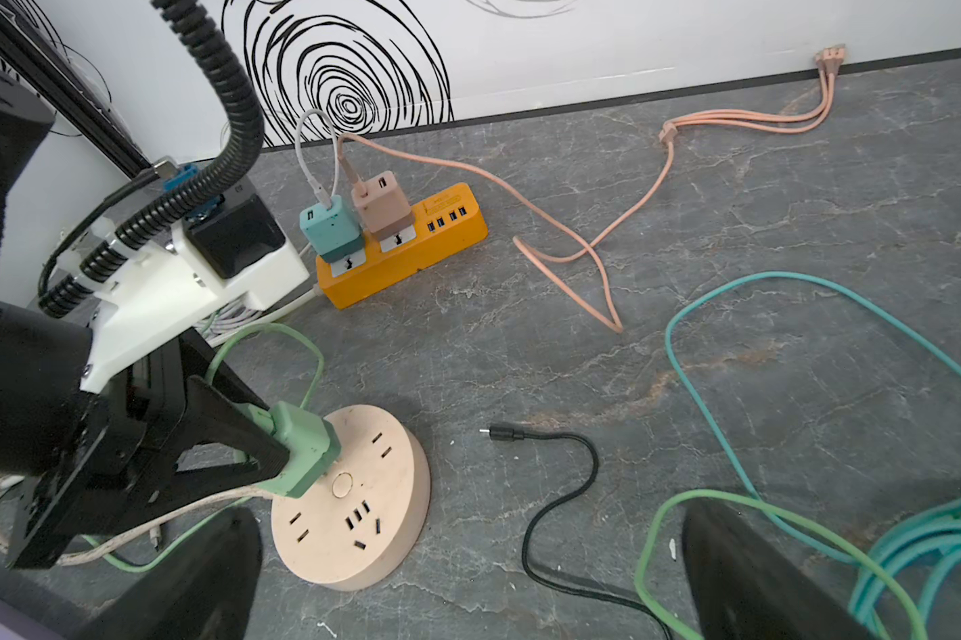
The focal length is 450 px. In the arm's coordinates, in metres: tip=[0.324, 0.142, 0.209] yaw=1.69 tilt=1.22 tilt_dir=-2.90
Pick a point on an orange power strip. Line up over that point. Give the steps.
Orange power strip: pixel (450, 227)
Spot straight below the gripper: (579, 627)
Offset right in the image ≈ -0.065 m
Offset up in the image ≈ 0.267 m
Image right, in the arm's axes = (cos(yaw), sin(yaw)) = (cos(1.69), sin(1.69)) = (-0.119, 0.993)
Image up, in the arm's axes = (-sin(yaw), cos(yaw)) = (-0.993, -0.119)
Move = offset right × image right + offset up × image up = -0.065 × (-0.119, 0.993) + 0.267 × (-0.993, -0.119) = (-0.257, -0.096) m
New position = tip + move = (0.324, 0.142) + (-0.257, -0.096) = (0.067, 0.046) m
Length of the move = √((-0.257)² + (-0.096)²) = 0.274 m
Already lined up (within 0.02 m)? 0.274 ≥ 0.02, so no
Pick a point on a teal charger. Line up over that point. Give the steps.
Teal charger: pixel (332, 227)
Spot straight below the gripper: (579, 627)
Offset right in the image ≈ -0.159 m
Offset up in the image ≈ 0.259 m
Image right, in the arm's axes = (cos(yaw), sin(yaw)) = (cos(1.69), sin(1.69)) = (-0.119, 0.993)
Image up, in the arm's axes = (-sin(yaw), cos(yaw)) = (-0.993, -0.119)
Move = offset right × image right + offset up × image up = -0.159 × (-0.119, 0.993) + 0.259 × (-0.993, -0.119) = (-0.238, -0.189) m
New position = tip + move = (0.324, 0.142) + (-0.238, -0.189) = (0.086, -0.047) m
Length of the move = √((-0.238)² + (-0.189)²) = 0.304 m
Already lined up (within 0.02 m)? 0.304 ≥ 0.02, so no
